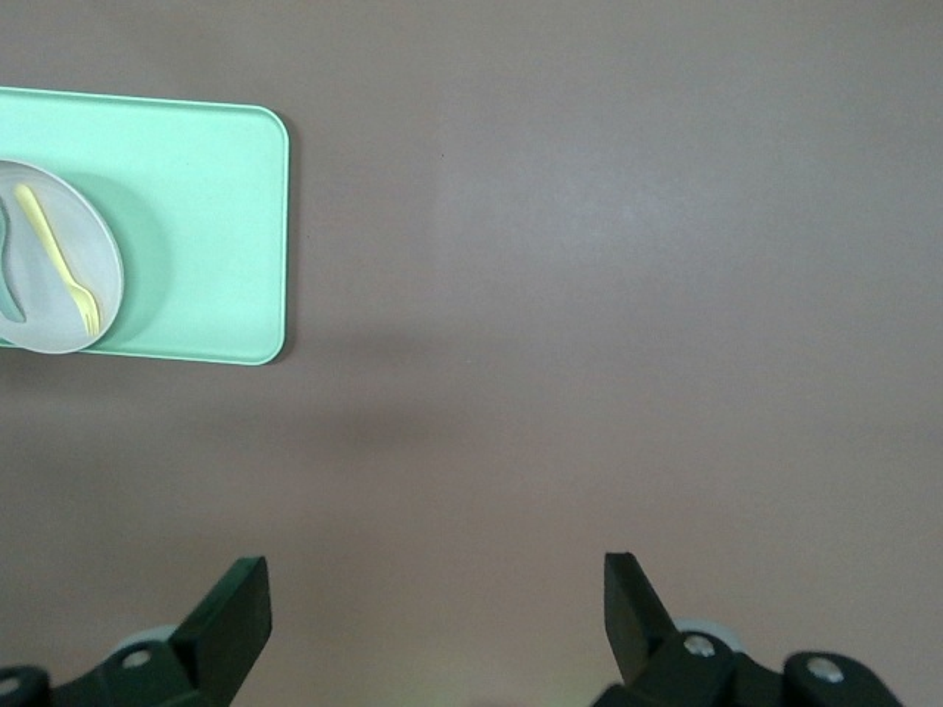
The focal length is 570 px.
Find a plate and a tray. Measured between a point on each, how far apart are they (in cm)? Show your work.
Plate: pixel (44, 293), depth ≈ 60.5 cm
Tray: pixel (190, 223), depth ≈ 59.4 cm
Difference across the image ≈ 17.8 cm
Depth difference = 60.5 - 59.4 = 1.1 cm
Total distance = √(difference across the image² + depth difference²) = √(17.8² + 1.1²) = 17.8 cm
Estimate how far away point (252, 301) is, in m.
0.606
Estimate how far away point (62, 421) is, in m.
0.639
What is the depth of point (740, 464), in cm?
62.7
